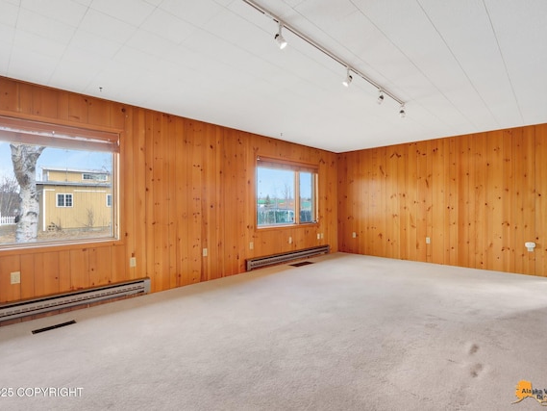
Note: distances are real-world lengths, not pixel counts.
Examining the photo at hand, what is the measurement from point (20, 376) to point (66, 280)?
1317 mm

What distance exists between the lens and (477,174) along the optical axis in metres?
4.78

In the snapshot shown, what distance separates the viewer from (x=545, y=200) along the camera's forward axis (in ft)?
13.7

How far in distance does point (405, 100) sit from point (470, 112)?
1090 mm

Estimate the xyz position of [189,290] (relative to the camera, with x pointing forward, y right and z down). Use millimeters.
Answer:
(3837, -1067, 1086)

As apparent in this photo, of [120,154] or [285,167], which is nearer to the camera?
[120,154]

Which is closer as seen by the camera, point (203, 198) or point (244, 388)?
point (244, 388)

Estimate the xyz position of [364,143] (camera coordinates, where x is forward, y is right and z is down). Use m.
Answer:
(5.68, 1.78, -1.20)

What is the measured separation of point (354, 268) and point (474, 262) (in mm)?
2006

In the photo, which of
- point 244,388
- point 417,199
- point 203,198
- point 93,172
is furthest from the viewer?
point 417,199

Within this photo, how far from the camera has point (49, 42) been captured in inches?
87.0

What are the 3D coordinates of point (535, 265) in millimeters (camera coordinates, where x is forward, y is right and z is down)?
(4256, 3929, 893)

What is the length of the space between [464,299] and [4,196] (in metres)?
4.87

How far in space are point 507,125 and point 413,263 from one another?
264 cm

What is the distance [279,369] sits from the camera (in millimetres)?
1968

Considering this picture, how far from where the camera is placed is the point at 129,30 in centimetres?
205

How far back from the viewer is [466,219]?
4.90 meters

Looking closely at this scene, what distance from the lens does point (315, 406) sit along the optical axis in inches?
62.7

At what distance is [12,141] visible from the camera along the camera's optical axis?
290 centimetres

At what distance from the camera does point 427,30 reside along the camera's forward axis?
195 centimetres

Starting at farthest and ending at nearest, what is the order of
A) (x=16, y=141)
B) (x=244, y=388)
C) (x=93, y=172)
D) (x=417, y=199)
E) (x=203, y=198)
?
(x=417, y=199), (x=203, y=198), (x=93, y=172), (x=16, y=141), (x=244, y=388)

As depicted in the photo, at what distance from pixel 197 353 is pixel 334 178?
5.14 m

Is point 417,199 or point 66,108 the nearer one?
point 66,108
